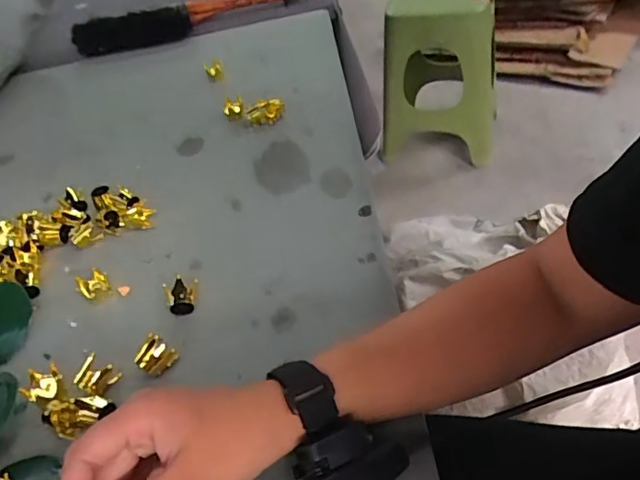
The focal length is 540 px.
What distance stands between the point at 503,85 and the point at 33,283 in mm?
1519

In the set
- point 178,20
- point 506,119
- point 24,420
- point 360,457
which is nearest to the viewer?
point 360,457

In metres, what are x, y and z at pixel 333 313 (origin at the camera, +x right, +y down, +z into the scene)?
(0.011, 0.059, 0.439)

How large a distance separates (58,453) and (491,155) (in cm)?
151.1

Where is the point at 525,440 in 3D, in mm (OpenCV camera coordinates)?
(177, 172, 465)

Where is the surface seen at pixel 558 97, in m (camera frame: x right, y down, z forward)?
(0.750, -0.446, 1.700)

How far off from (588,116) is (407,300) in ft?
4.41

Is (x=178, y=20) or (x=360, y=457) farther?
(x=178, y=20)

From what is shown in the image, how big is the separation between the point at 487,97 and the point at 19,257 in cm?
141.9

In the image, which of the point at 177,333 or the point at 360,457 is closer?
the point at 360,457

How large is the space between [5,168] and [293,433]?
58.4 cm

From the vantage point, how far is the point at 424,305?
360 mm

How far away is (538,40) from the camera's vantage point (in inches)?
68.83

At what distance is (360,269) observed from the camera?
0.47 meters

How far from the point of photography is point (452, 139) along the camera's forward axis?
5.475 ft

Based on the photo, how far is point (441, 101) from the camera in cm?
185.1

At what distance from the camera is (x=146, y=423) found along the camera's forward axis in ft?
0.90

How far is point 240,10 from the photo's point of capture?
35.82 inches

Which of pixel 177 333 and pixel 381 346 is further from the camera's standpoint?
pixel 177 333

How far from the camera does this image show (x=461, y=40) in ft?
4.82

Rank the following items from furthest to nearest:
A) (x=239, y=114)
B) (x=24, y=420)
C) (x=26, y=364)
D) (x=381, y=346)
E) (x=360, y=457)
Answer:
(x=239, y=114)
(x=26, y=364)
(x=24, y=420)
(x=381, y=346)
(x=360, y=457)

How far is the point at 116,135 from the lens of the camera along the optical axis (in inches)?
27.82

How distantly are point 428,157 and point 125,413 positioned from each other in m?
1.47
